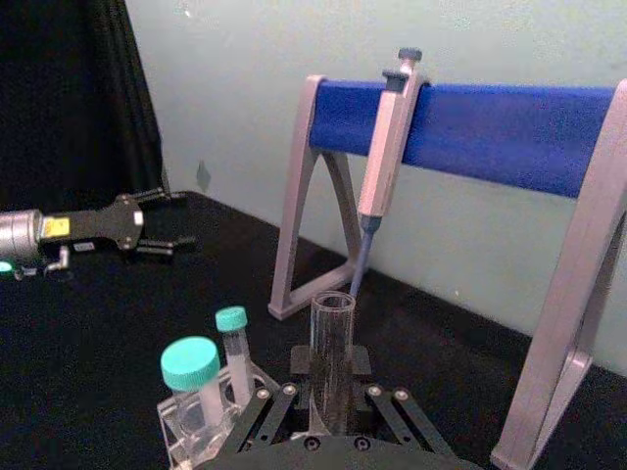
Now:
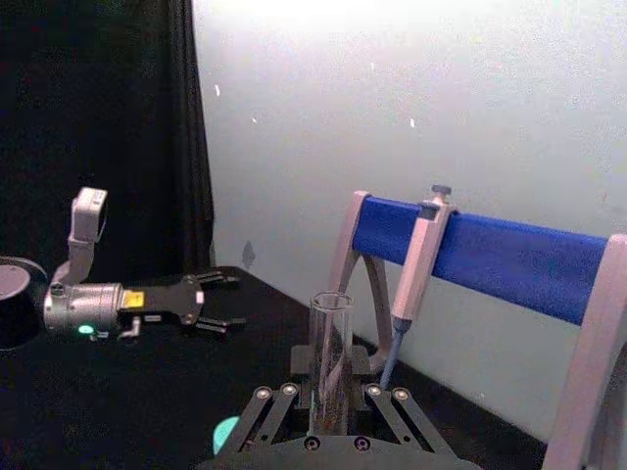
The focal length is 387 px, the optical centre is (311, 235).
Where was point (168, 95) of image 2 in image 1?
out of view
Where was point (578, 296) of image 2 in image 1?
[574, 163]
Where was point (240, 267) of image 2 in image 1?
[196, 192]
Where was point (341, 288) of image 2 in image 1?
[300, 195]
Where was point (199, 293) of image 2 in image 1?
[137, 213]
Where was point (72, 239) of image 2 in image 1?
out of view
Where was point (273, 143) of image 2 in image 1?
[214, 39]
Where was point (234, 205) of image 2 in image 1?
[180, 120]
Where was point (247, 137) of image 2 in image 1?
[183, 36]
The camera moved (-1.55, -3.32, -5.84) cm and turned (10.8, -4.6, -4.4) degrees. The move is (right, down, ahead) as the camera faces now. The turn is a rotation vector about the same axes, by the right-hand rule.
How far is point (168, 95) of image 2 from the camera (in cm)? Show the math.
Match in image 1: out of view, so can't triangulate
Depth ≈ 103.0 cm
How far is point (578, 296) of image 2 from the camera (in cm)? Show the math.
Match in image 1: (574, 163)
Lens distortion: small
Corrected for the turn = (574, 163) rotated by (-10.8, 4.6, 4.4) degrees = (621, 257)
Parallax in x = 621 − 578 = 43 px
Pixels from centre = 621 − 311 = 310 px
Depth = (focal length × move right − pixels from centre × move ahead) ÷ parallax = (387 × (-1.55) − 310 × (-5.84)) ÷ 43 = (-599.85 − (-1810.4)) ÷ 43 = 1210.55 ÷ 43 = 28.2 cm
